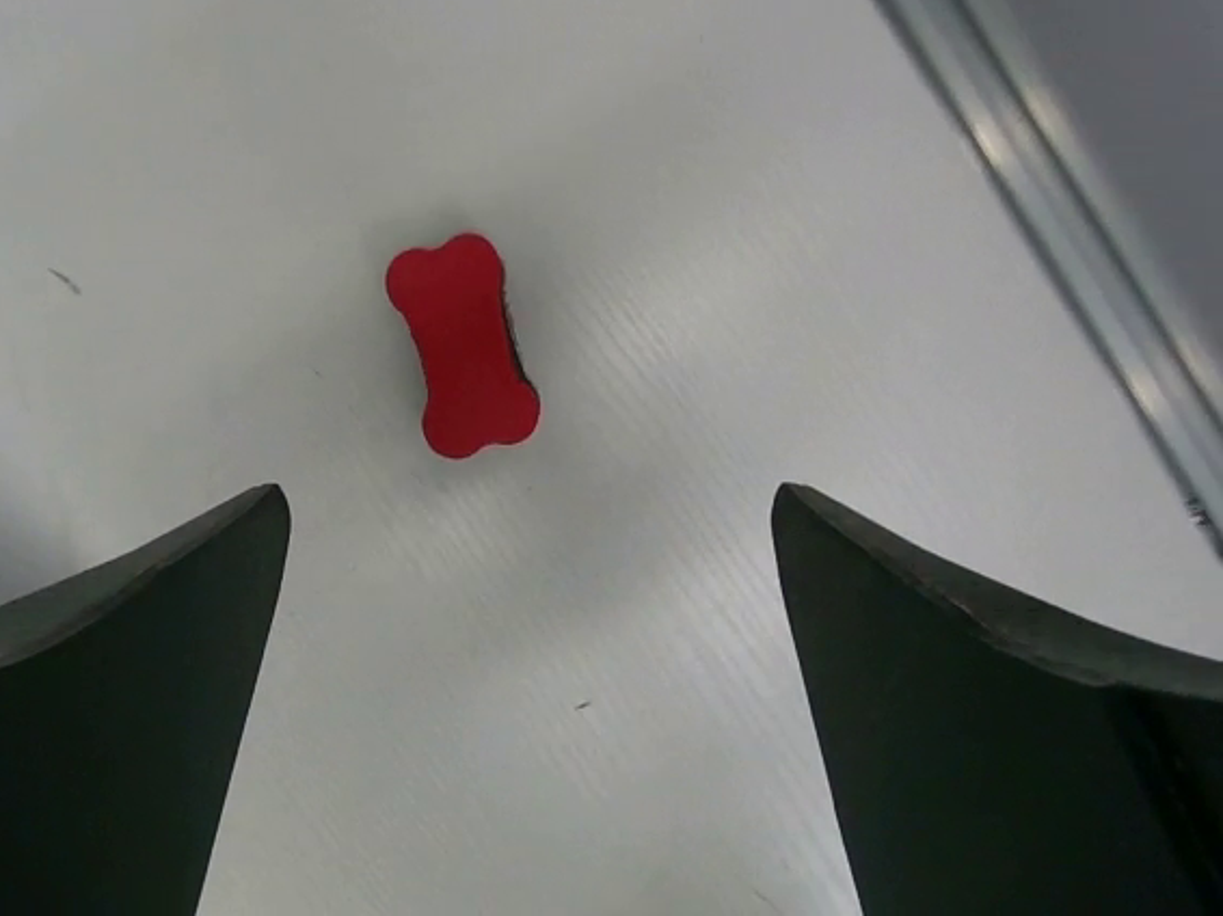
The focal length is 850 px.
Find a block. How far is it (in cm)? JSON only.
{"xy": [463, 346], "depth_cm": 28.9}
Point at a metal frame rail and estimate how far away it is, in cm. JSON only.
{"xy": [1051, 160], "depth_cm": 30.3}
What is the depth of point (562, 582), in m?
0.31
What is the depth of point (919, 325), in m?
0.30
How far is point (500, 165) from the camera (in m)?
0.31
